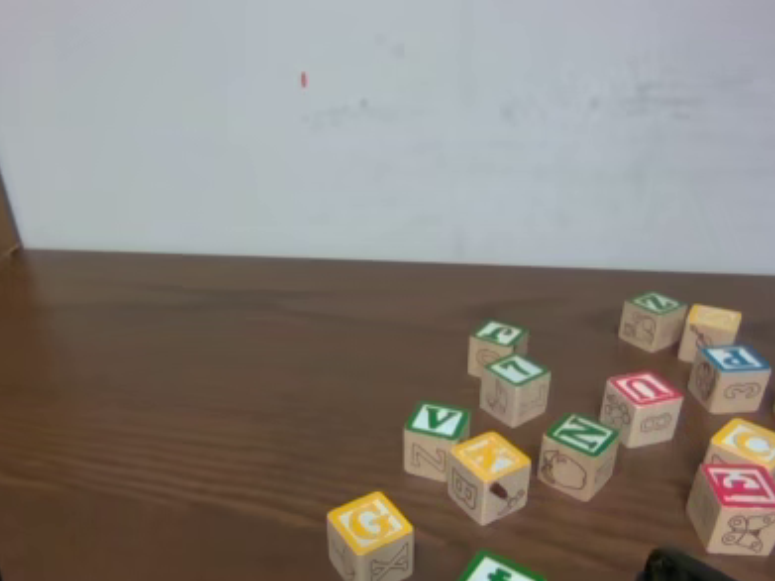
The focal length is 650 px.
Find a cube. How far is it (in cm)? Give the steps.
Location: (738, 506)
Edges: (735, 554), (740, 465)
Apparent size = sqrt((740 - 735)^2 + (554 - 465)^2) = 89 px
True size ≈ 4.1 cm
Distance from the camera = focal length * true size / apparent size = 650 * 4.1 / 89 = 29.9 cm
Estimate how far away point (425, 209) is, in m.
0.593
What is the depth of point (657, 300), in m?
0.457
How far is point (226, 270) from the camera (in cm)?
63.4
